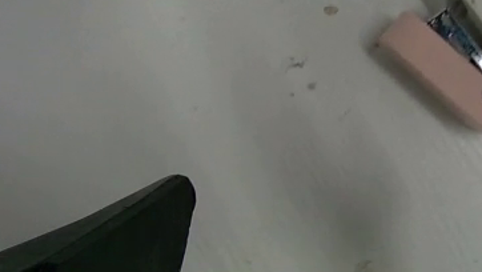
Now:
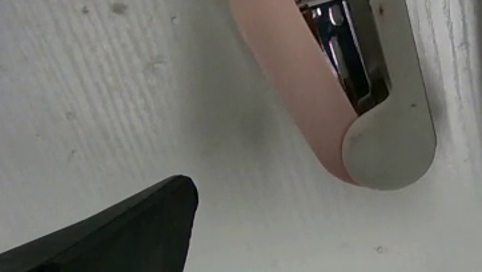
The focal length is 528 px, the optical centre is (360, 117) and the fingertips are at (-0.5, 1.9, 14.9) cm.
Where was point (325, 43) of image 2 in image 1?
[447, 39]
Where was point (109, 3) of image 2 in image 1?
[305, 84]
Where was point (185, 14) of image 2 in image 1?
[352, 74]
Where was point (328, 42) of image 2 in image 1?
[448, 37]
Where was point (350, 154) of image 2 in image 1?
out of view
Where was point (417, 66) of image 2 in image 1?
out of view
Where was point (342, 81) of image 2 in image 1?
[469, 59]
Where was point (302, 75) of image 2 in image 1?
[443, 61]
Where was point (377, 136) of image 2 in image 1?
out of view
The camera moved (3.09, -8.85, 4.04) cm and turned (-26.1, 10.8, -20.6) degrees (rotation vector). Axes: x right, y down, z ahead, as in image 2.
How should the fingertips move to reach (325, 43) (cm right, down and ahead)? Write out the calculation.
In image 1: (447, 39)
Lens distortion: small
With the camera's turn undone = (447, 39) rotated by (26.1, -10.8, 20.6) degrees = (427, -209)
Shift in y = -209 - 43 = -252 px
Pixels from centre = -209 - 117 = -326 px
Depth = (focal length · move down - pixels from centre · move ahead) / shift = (528 · (-8.85) - (-326) · 4.04) / (-252) = (-4672.8 - (-1317.04)) / (-252) = -3355.76 / (-252) = 13.3 cm
Right of the camera = (x - centre x) · depth / focal length = (325 - 360) · 13.3 / 528 = -0.9 cm
Down from the camera = (y - centre y) · depth / focal length = (43 - 117) · 13.3 / 528 = -1.9 cm
From the fingertips = (right, down, depth) - fingertips = (-0.9, -1.9, 13.3) - (-0.5, 1.9, 14.9) = (-0.4, -3.8, -1.6) cm
If I closed now, would that point be between the fingertips? no
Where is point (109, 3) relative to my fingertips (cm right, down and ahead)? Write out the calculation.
In image 1: (305, 84)
Lens distortion: small
With the camera's turn undone = (305, 84) rotated by (26.1, -10.8, 20.6) degrees = (252, -229)
Shift in y = -229 - 3 = -232 px
Pixels from centre = -229 - 117 = -346 px
Depth = (focal length · move down - pixels from centre · move ahead) / shift = (528 · (-8.85) - (-346) · 4.04) / (-232) = (-4672.8 - (-1397.84)) / (-232) = -3274.96 / (-232) = 14.1 cm
Right of the camera = (x - centre x) · depth / focal length = (109 - 360) · 14.1 / 528 = -6.7 cm
Down from the camera = (y - centre y) · depth / focal length = (3 - 117) · 14.1 / 528 = -3.0 cm
From the fingertips = (right, down, depth) - fingertips = (-6.7, -3.0, 14.1) - (-0.5, 1.9, 14.9) = (-6.2, -4.9, -0.8) cm
If I closed now, would that point be between the fingertips? no
